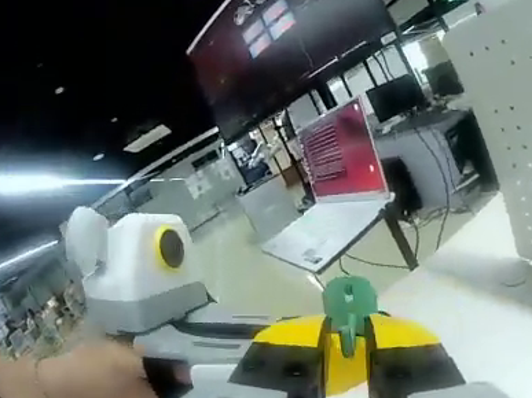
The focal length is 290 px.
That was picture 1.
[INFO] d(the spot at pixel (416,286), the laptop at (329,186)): 421 millimeters.
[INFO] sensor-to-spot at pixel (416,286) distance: 465 millimeters.
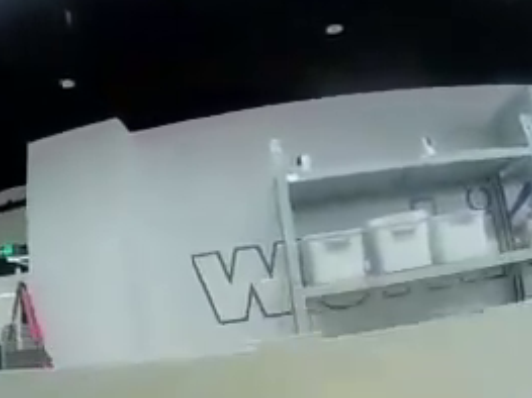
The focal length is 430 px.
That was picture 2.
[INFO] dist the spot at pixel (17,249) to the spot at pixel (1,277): 316 millimeters.
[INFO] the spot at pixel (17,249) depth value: 3334 millimeters.
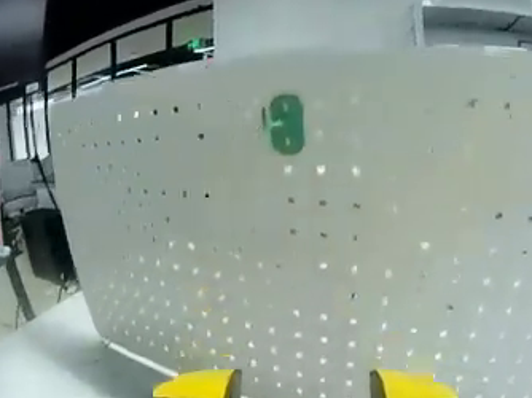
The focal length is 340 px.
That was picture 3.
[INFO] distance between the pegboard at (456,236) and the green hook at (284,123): 148 millimeters.
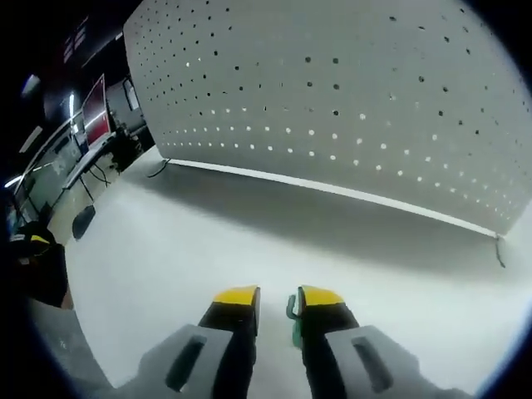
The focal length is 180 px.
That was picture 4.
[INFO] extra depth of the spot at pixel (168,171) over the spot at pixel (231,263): 151 millimeters.
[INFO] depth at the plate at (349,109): 135 millimeters.
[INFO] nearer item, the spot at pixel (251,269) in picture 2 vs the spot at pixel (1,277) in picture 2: The spot at pixel (251,269) in picture 2.
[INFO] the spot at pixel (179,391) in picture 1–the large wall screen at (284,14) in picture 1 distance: 670 millimeters.
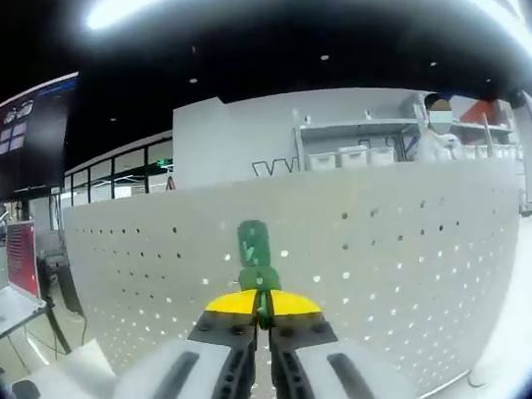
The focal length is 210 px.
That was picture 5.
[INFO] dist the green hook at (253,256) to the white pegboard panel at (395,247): 125 millimeters.
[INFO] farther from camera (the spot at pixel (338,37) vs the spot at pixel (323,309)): The spot at pixel (338,37).
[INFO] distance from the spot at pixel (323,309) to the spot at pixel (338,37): 2442 millimeters.
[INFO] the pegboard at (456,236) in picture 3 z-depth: 208 millimeters.
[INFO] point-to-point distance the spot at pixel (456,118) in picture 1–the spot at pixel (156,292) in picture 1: 2498 millimeters.
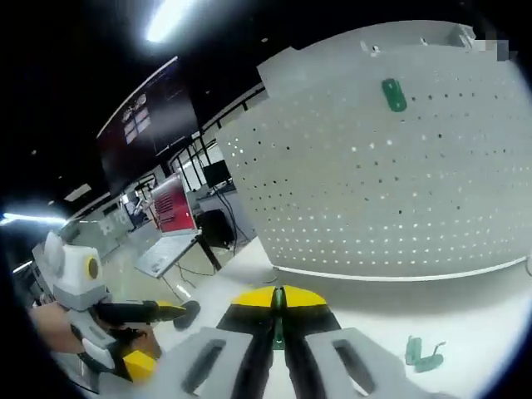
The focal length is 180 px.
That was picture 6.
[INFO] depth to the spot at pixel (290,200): 323 millimeters.
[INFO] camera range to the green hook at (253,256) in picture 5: 171 millimeters.
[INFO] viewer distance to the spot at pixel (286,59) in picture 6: 2158 millimeters.
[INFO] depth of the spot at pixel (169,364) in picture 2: 130 millimeters.
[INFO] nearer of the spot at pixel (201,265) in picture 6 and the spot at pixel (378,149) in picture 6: The spot at pixel (378,149) in picture 6.
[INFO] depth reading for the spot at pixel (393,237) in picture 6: 236 millimeters.
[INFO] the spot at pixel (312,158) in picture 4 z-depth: 192 millimeters.
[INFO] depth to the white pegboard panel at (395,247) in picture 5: 154 millimeters.
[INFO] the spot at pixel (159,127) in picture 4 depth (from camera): 262 millimeters.
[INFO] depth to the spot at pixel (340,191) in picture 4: 213 millimeters.
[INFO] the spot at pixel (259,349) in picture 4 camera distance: 103 millimeters.
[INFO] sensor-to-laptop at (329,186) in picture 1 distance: 823 millimeters.
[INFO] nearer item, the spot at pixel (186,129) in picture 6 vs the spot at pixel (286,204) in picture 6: The spot at pixel (286,204) in picture 6.
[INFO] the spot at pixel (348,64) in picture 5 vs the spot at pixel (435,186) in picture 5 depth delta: 1939 millimeters.
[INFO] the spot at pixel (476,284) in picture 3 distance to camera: 208 millimeters.
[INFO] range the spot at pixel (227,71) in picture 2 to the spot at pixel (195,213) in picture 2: 935 millimeters.
